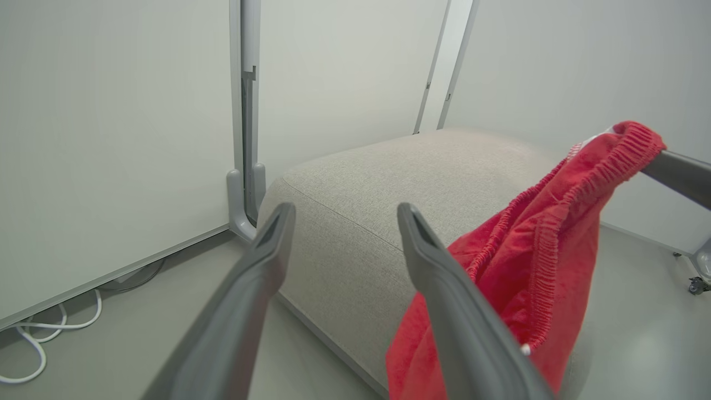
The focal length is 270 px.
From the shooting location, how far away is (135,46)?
457 mm

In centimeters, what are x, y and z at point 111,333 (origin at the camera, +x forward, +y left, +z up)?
(52.5, 49.5, -28.8)

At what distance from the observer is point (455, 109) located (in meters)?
1.390

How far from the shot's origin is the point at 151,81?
0.499 m

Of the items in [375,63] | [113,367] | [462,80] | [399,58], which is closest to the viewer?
[113,367]

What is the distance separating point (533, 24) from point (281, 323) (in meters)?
1.422

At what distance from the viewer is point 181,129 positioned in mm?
575

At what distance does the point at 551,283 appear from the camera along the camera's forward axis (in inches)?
6.44

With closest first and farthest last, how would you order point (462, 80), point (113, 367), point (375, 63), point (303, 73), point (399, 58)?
point (113, 367)
point (303, 73)
point (375, 63)
point (399, 58)
point (462, 80)

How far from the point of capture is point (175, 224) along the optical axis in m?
0.646

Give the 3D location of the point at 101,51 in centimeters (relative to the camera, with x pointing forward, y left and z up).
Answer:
(42.3, 41.7, 23.0)

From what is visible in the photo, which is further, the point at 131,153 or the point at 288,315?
the point at 288,315

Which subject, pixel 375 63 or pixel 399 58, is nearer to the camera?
pixel 375 63

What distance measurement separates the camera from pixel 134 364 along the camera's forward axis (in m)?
0.482

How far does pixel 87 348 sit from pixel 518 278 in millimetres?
739

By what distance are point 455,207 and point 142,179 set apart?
2.009ft

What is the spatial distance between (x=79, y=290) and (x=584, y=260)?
2.653 ft

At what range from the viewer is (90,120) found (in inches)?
17.55

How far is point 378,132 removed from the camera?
124.9 centimetres

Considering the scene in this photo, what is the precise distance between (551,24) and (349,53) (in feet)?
2.806

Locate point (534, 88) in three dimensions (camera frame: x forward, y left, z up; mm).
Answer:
(1162, -778, 453)

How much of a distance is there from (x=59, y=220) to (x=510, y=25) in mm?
1569

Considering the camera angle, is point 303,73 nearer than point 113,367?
No
